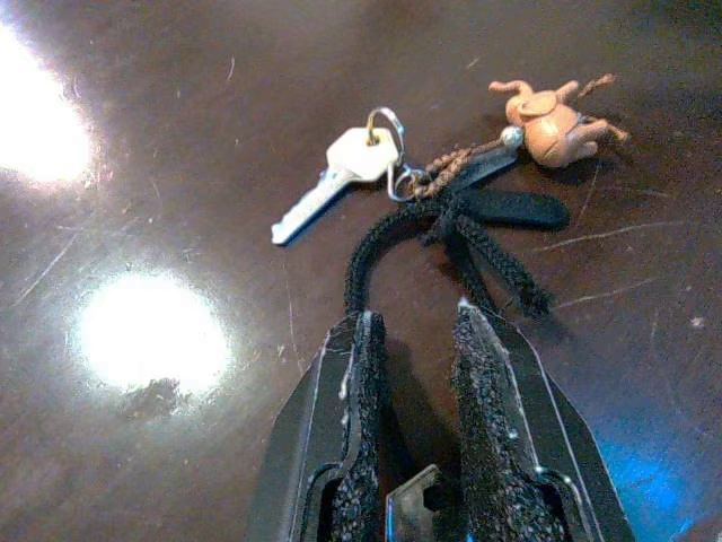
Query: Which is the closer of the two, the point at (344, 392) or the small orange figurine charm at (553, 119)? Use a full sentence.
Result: Of the point at (344, 392) and the small orange figurine charm at (553, 119), the one in front from the camera's view is the point at (344, 392).
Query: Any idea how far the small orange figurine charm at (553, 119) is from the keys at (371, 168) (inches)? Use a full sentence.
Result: distance from the small orange figurine charm at (553, 119) to the keys at (371, 168) is roughly 2.1 in
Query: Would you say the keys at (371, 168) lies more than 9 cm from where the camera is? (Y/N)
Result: Y
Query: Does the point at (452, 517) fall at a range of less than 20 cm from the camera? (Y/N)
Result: Y
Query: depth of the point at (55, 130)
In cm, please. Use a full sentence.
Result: The camera is separated from the point at (55, 130) by 16.9 cm.
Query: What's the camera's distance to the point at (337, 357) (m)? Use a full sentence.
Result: From the lens, the point at (337, 357) is about 0.086 m away.
